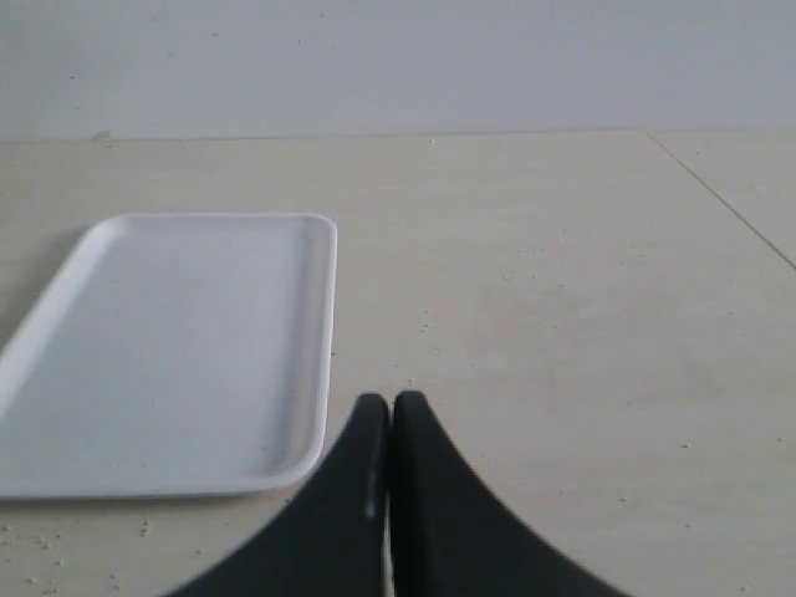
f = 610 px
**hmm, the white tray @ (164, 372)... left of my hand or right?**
Left.

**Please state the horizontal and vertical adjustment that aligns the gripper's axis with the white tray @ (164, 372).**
Left 136 millimetres, down 116 millimetres.

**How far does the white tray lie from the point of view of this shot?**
374 millimetres.

